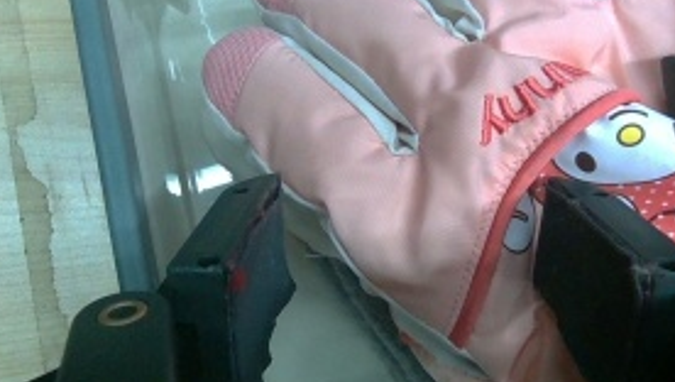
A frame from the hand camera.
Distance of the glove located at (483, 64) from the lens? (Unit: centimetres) approximately 8.7 cm
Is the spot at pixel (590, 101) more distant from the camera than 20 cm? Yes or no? no
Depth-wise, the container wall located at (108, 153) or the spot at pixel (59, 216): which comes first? the container wall located at (108, 153)
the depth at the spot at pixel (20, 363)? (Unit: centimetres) approximately 16.1 cm
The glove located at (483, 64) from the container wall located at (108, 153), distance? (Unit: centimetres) approximately 6.5 cm
